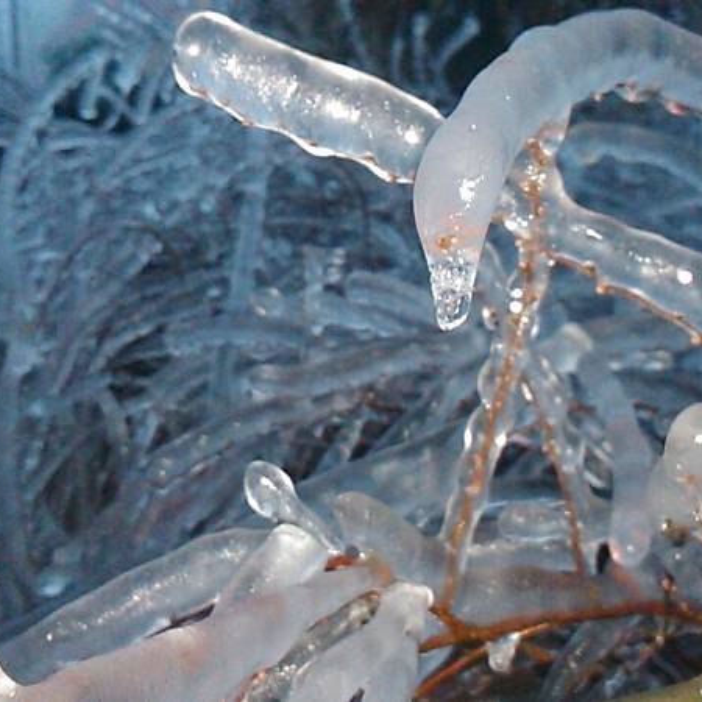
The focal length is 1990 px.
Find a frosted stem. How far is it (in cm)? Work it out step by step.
Pixel: (492, 411)
Edges: (439, 604), (535, 242)
Size in pixels = √((535 − 439)² + (604 − 242)²) = 375 px
Physical size ≈ 6.9 cm
Depth = focal length × physical size ÷ size in pixels = 1990 × 6.9 ÷ 375 = 36.6 cm
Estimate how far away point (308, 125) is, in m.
0.340
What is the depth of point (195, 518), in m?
0.476
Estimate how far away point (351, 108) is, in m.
0.339
